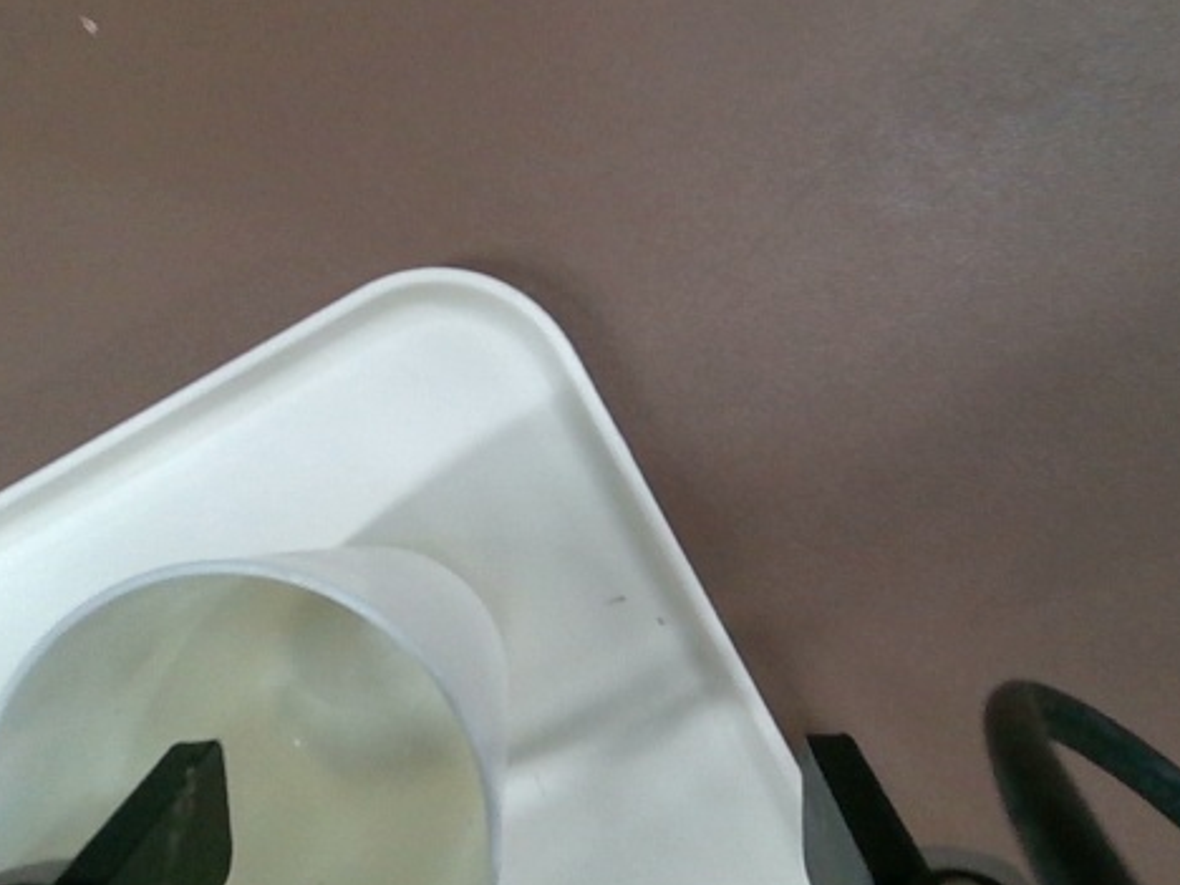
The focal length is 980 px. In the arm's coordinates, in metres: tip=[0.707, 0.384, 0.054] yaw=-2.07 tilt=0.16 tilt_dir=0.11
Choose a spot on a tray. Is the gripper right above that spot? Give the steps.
Tray: at (424, 417)
Going straight down, the gripper lands at: (548, 671)
Offset right in the image ≈ -0.027 m
Offset up in the image ≈ 0.056 m
Image right, in the arm's axes = (cos(yaw), sin(yaw)) = (cos(-2.07), sin(-2.07)) = (-0.479, -0.878)
Image up, in the arm's axes = (-sin(yaw), cos(yaw)) = (0.878, -0.479)
Move = offset right · image right + offset up · image up = -0.027 · (-0.479, -0.878) + 0.056 · (0.878, -0.479) = (0.062, -0.003) m
Goal = tip + move = (0.707, 0.384) + (0.062, -0.003) = (0.769, 0.381) m
Distance to move = √(0.062² + (-0.003)²) = 0.062 m
Lined up (within 0.02 m)? 0.062 ≥ 0.02, so no
